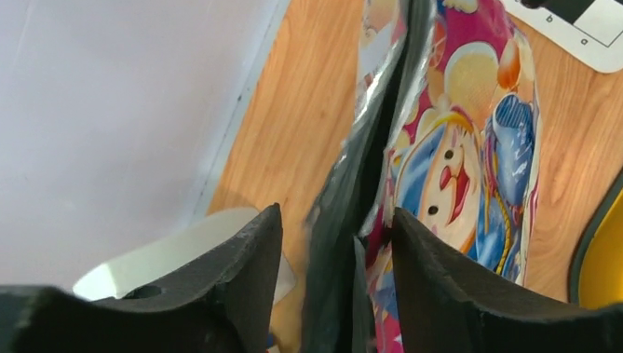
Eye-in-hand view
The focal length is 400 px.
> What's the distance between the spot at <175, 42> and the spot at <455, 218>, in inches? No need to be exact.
13 in.
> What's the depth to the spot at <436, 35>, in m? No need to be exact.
0.17 m.
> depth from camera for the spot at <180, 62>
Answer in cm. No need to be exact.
42 cm.
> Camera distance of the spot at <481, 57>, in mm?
191 mm.
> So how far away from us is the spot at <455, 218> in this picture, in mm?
198 mm.
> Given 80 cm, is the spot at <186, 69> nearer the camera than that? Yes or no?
Yes.
